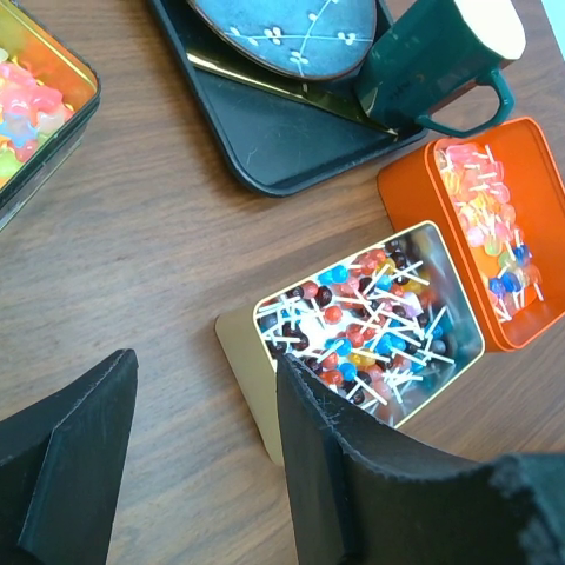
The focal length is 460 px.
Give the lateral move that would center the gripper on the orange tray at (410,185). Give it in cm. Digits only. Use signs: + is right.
15.9
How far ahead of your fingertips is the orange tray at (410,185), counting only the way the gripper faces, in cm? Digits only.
23.4
